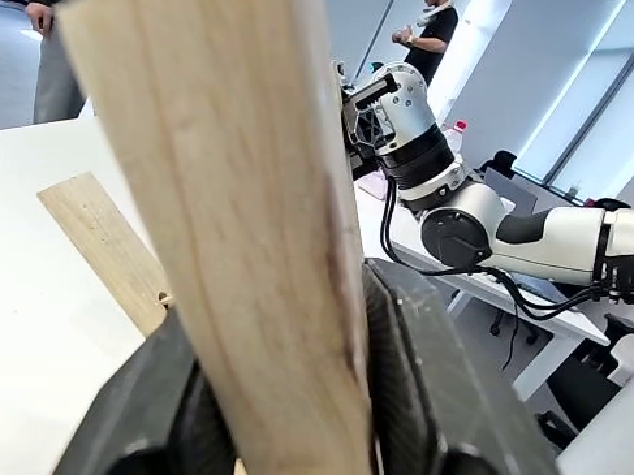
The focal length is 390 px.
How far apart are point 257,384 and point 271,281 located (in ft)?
0.057

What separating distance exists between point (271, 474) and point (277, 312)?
0.032 m

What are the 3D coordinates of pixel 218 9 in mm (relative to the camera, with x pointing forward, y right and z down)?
(53, -13, -30)

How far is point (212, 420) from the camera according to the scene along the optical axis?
59 mm

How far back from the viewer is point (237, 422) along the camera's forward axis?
0.207ft

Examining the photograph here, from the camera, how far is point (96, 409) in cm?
5.5

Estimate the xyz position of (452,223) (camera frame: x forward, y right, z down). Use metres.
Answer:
(0.366, 0.126, -0.013)

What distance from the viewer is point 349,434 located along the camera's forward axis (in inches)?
2.50

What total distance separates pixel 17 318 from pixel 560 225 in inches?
17.50

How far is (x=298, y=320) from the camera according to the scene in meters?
0.057

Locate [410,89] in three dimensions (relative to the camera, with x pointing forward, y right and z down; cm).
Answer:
(34.1, 8.0, -12.6)

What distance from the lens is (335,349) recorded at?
5.9cm

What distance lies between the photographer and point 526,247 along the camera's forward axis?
347 mm

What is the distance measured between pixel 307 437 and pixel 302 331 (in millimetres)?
20

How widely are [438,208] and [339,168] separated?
32.5cm

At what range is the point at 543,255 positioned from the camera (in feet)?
1.118

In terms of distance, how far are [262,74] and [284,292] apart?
30 mm

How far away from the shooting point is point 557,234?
0.336 m
